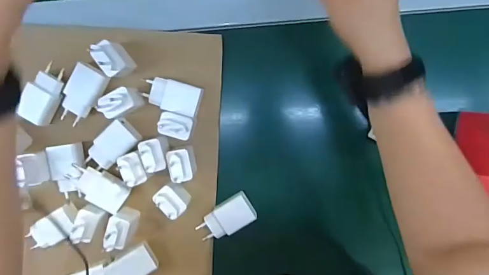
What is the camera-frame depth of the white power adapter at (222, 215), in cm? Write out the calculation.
Opposite edges: (202, 239), (253, 206)
Physical size parallel to the image plane ≈ 8.1 cm
Size in pixels = sqrt((253 - 202)^2 + (239 - 206)^2) = 61 px
Focal length ≈ 360 px
Distance = focal length * physical size / size in pixels = 360 * 8.1 / 61 = 47.8 cm
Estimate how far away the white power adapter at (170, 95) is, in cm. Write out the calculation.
Opposite edges: (144, 79), (201, 95)
Physical size parallel to the image plane ≈ 7.7 cm
Size in pixels = sqrt((201 - 144)^2 + (95 - 79)^2) = 59 px
Distance = focal length * physical size / size in pixels = 360 * 7.7 / 59 = 47.0 cm
